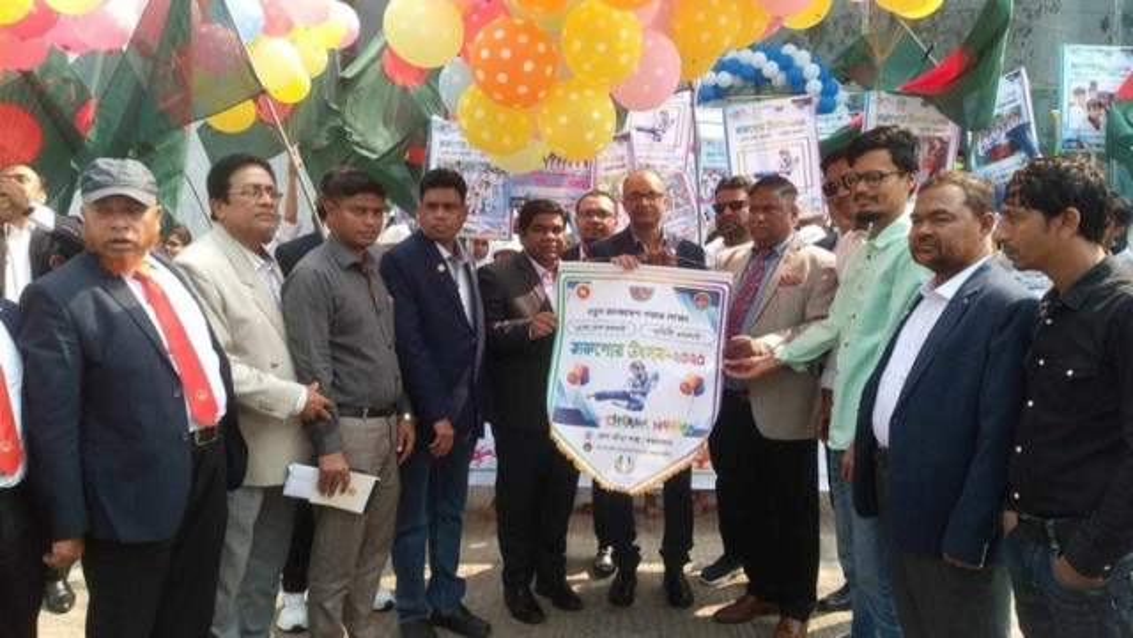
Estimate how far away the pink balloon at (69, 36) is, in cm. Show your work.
Edge pixels: (59, 16), (79, 54)
True size: about 22.6 cm
Size in pixels = sqrt((79 - 59)^2 + (54 - 16)^2) = 43 px
Focal length: about 930 px
Depth = focal length * true size / size in pixels = 930 * 22.6 / 43 = 488.8 cm
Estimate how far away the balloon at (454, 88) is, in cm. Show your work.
Edge pixels: (465, 62), (442, 103)
True size: about 24.5 cm
Size in pixels = sqrt((465 - 442)^2 + (103 - 62)^2) = 47 px
Depth = focal length * true size / size in pixels = 930 * 24.5 / 47 = 484.8 cm
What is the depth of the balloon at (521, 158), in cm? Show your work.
Edge pixels: (496, 167), (547, 147)
True size: about 27.6 cm
Size in pixels = sqrt((547 - 496)^2 + (167 - 147)^2) = 55 px
Depth = focal length * true size / size in pixels = 930 * 27.6 / 55 = 466.7 cm
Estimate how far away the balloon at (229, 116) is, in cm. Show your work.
Edge pixels: (209, 125), (255, 104)
True size: about 31.4 cm
Size in pixels = sqrt((255 - 209)^2 + (125 - 104)^2) = 51 px
Depth = focal length * true size / size in pixels = 930 * 31.4 / 51 = 572.6 cm
